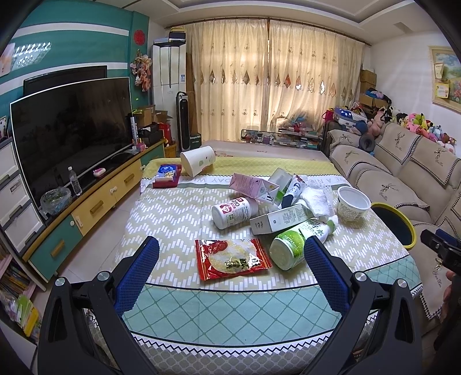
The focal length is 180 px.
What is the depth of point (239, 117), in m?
2.872
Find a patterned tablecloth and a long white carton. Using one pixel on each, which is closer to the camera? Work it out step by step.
Patterned tablecloth: pixel (173, 213), depth ≈ 38.0 cm
Long white carton: pixel (281, 222), depth ≈ 27.5 cm
Compare the depths: 27.5 < 38.0
Answer: long white carton
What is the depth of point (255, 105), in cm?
277.7
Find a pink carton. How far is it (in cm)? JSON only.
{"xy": [253, 186], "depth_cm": 33.8}
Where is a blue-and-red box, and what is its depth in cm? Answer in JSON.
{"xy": [167, 174], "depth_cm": 46.9}
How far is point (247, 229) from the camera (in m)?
0.345
